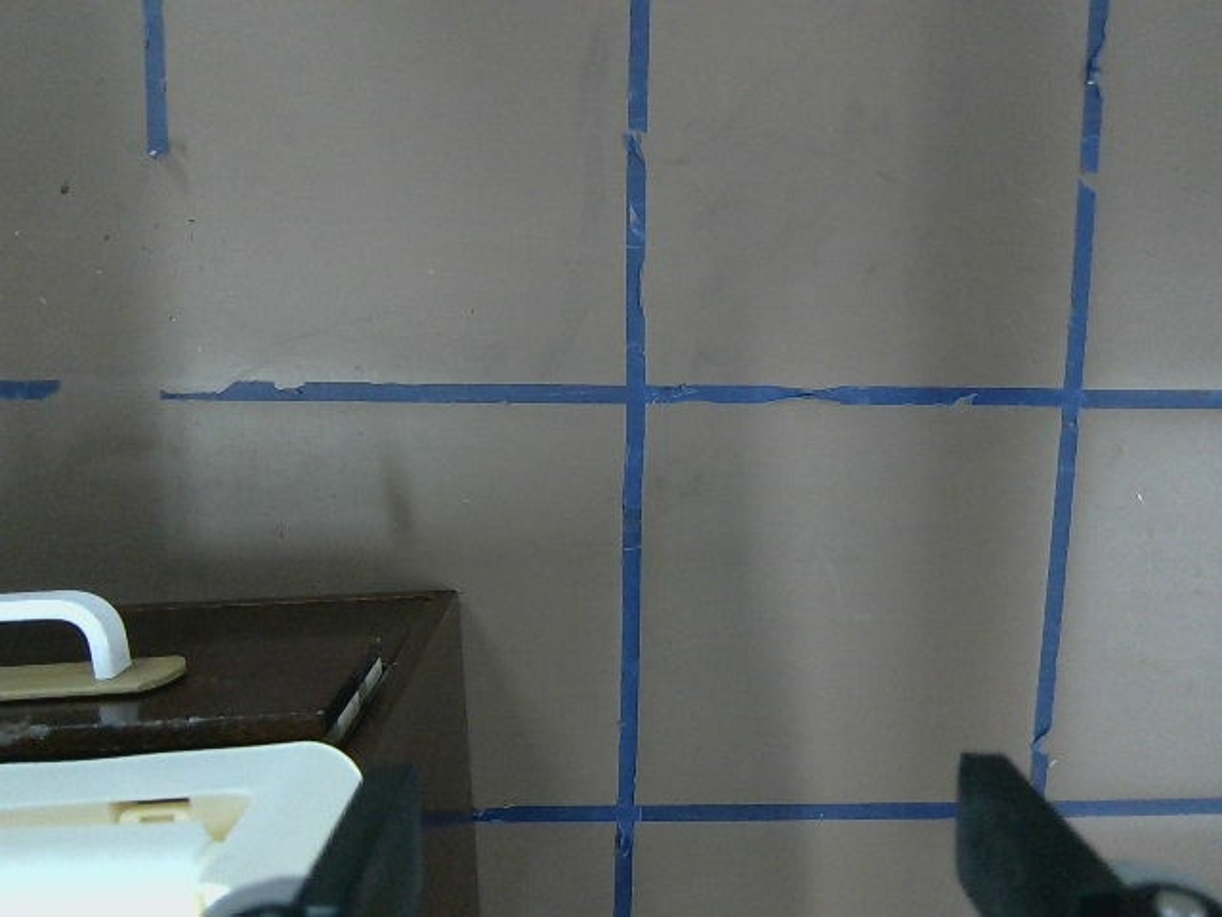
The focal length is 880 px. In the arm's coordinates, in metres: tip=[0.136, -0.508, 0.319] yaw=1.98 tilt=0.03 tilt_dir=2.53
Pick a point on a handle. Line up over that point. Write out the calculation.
Handle: at (83, 610)
Where the gripper would land: (625, 519)
Gap right in the picture ≈ -0.226 m
Gap up in the picture ≈ -0.015 m
Picture right, in the arm's axes = (cos(yaw), sin(yaw)) = (cos(1.98), sin(1.98)) = (-0.398, 0.917)
Picture up, in the arm's axes = (-sin(yaw), cos(yaw)) = (-0.917, -0.398)
Move = gap right × picture right + gap up × picture up = -0.226 × (-0.398, 0.917) + (-0.015) × (-0.917, -0.398) = (0.104, -0.201) m
Goal = tip + move = (0.136, -0.508) + (0.104, -0.201) = (0.240, -0.709) m
Length of the move = √(0.104² + (-0.201)²) = 0.226 m
Lined up before the move (within 0.02 m)? 0.226 ≥ 0.02, so no
